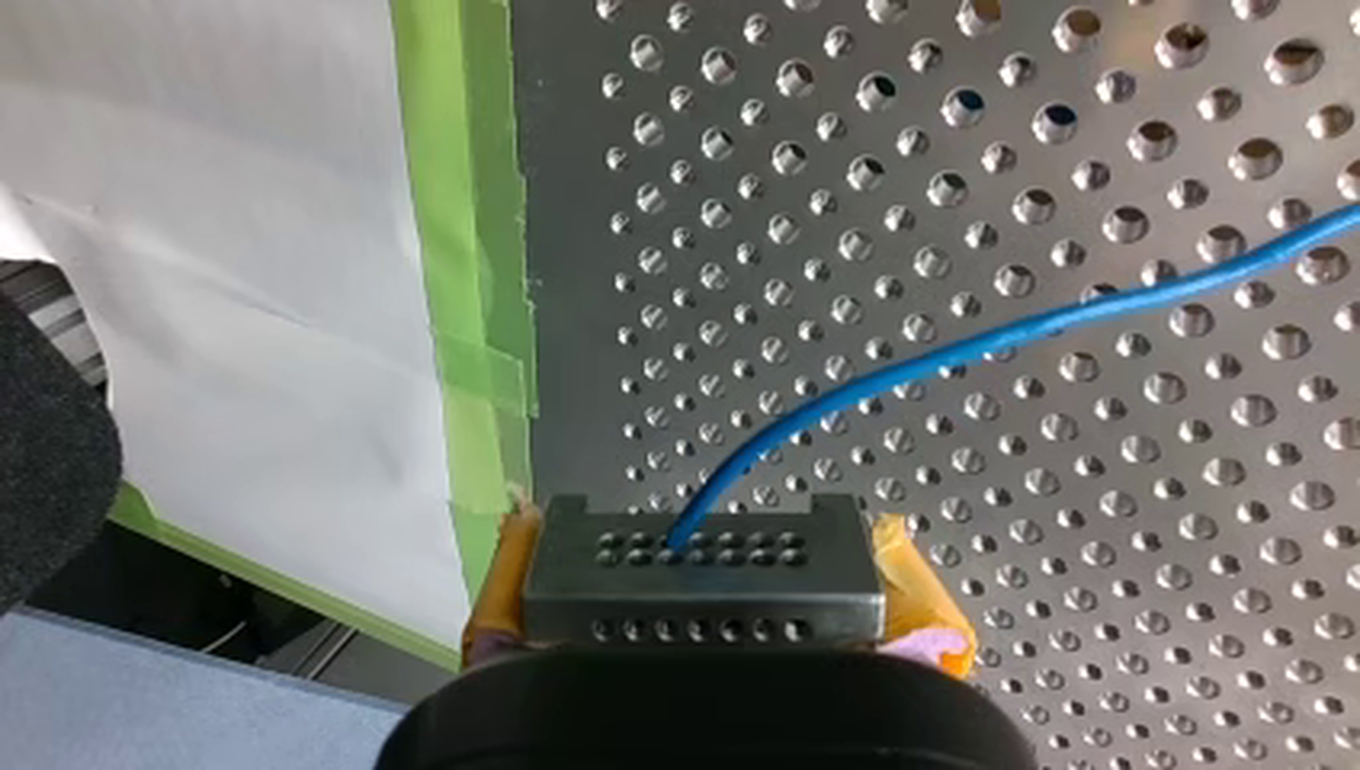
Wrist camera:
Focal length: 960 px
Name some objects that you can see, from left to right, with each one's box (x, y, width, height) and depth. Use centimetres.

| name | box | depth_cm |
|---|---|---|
| white paper sheet | [0, 0, 468, 648] | 37.0 |
| green tape | [112, 484, 347, 187] | 58.3 |
| green tape | [391, 0, 145, 594] | 27.2 |
| perforated metal plate | [513, 0, 847, 770] | 26.5 |

